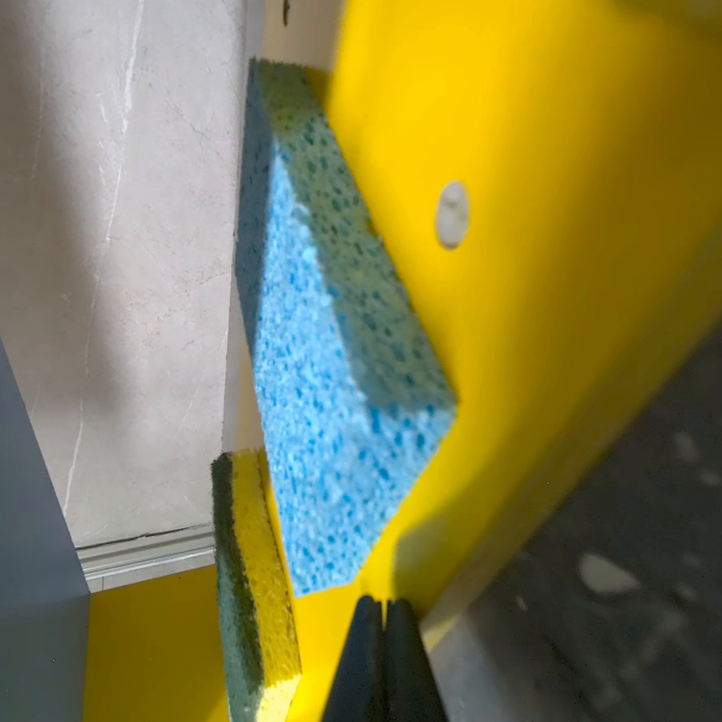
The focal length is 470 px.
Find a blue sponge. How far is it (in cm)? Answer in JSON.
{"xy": [355, 399], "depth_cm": 7.5}
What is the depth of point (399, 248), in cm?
9.0
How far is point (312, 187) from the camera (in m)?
0.099
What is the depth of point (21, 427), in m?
0.260
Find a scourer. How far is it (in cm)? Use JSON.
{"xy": [262, 665], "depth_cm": 18.3}
